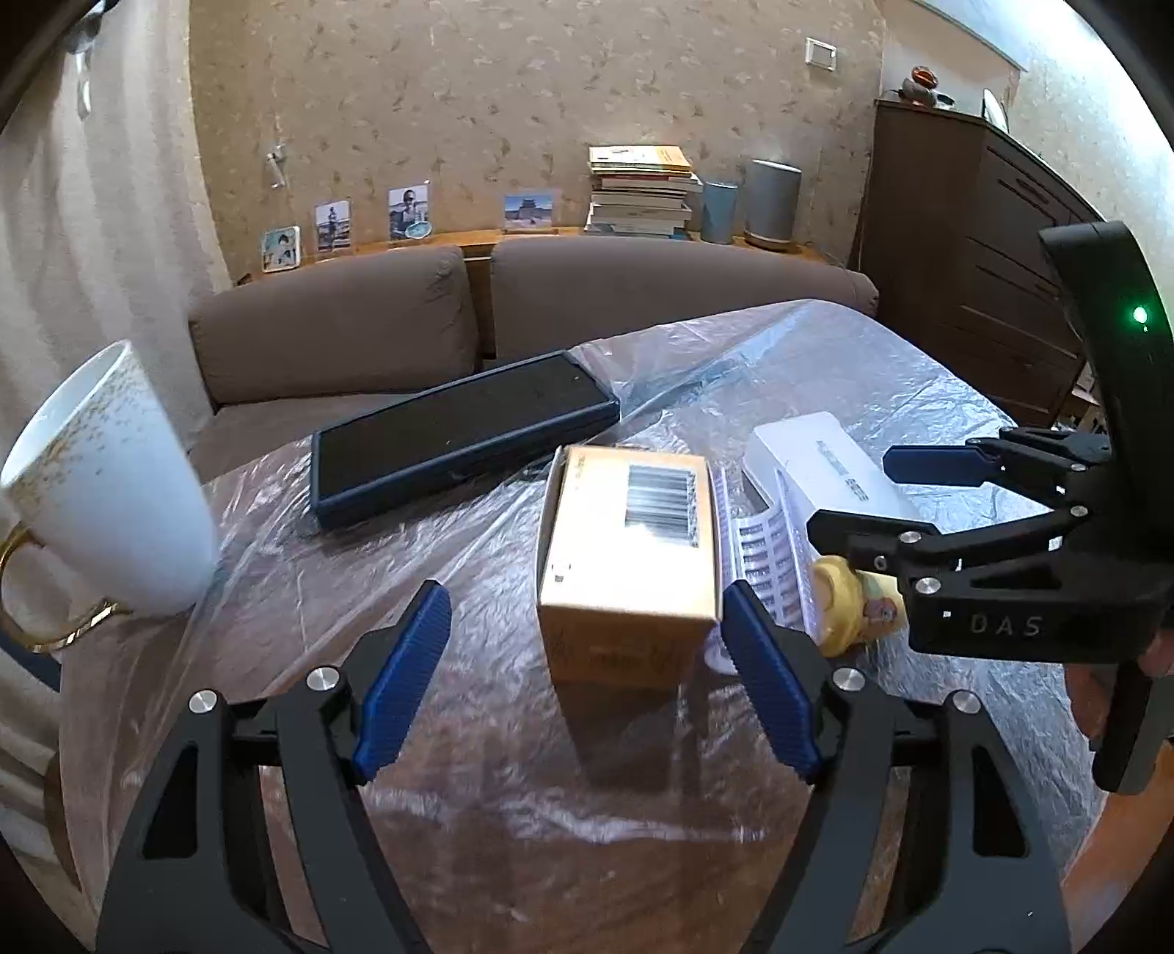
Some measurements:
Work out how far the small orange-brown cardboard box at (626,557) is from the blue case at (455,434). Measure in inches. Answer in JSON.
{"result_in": 4.8}
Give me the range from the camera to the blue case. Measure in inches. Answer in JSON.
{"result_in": 8.0}
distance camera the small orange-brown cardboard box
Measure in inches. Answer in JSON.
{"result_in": 4.4}
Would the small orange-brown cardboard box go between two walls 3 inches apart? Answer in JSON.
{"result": true}
